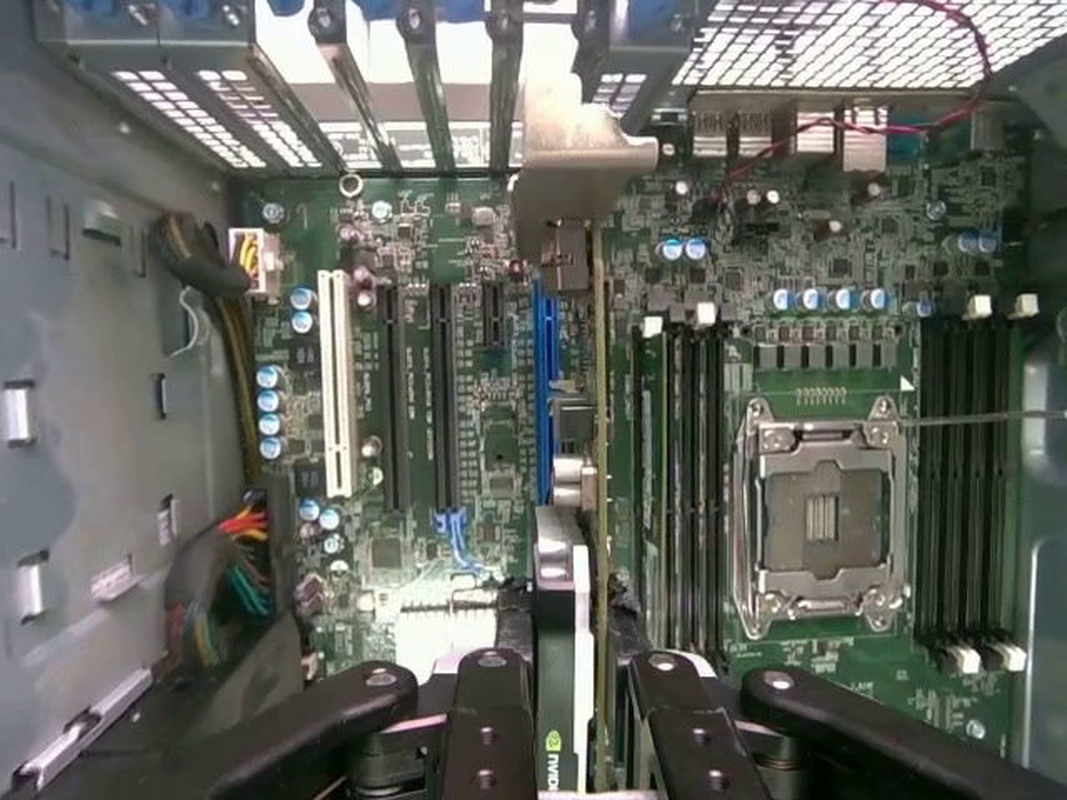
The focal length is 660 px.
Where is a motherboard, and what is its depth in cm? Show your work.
Position in the image: (806, 309)
Edge pixels: (283, 476), (1014, 450)
Size in pixels = sqrt((1014 - 283)^2 + (476 - 450)^2) = 731 px
True size ≈ 30.8 cm
Depth = focal length * true size / size in pixels = 660 * 30.8 / 731 = 27.8 cm
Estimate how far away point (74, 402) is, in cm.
15.9
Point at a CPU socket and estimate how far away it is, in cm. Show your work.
Position in the image: (817, 484)
Edge pixels: (816, 420), (819, 616)
Size in pixels = sqrt((819 - 816)^2 + (616 - 420)^2) = 196 px
True size ≈ 8.4 cm
Depth = focal length * true size / size in pixels = 660 * 8.4 / 196 = 28.3 cm
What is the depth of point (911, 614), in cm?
28.5
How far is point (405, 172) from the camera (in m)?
0.26
